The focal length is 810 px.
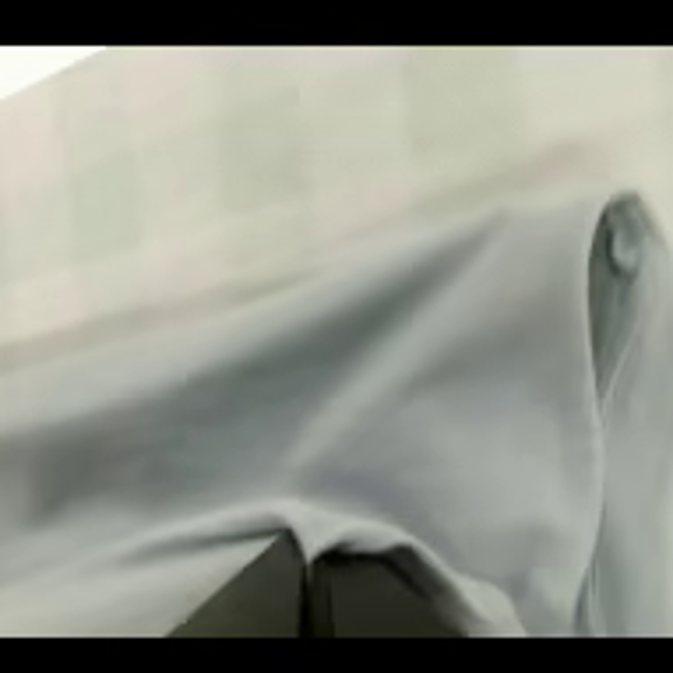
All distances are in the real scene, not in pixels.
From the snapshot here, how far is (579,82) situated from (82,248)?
204 millimetres

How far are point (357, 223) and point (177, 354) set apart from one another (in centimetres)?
8.7

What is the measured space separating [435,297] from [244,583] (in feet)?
0.45

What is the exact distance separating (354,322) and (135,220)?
11.0 cm

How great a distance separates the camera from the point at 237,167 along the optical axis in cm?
30.8

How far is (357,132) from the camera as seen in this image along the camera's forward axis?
0.29 metres

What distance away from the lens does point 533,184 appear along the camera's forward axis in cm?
25.7

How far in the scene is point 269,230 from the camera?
0.30 m

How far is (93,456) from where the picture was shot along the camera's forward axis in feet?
1.08

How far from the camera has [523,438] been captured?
0.827ft

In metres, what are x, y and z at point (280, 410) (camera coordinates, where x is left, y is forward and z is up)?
(0.021, 0.293, -0.027)

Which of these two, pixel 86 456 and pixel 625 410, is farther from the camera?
pixel 86 456

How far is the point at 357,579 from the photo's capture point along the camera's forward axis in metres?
0.15

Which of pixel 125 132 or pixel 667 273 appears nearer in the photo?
pixel 667 273

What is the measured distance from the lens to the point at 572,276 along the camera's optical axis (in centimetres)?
24.5

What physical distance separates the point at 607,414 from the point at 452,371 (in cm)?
4.9

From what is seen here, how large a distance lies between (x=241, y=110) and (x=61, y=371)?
13.4cm

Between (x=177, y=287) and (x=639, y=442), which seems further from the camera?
(x=177, y=287)

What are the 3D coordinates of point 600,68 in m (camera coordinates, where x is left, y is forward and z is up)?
(-0.079, 0.251, 0.080)

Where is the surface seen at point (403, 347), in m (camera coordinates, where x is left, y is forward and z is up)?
(-0.022, 0.268, -0.004)

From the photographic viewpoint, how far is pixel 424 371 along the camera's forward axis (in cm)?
26.5
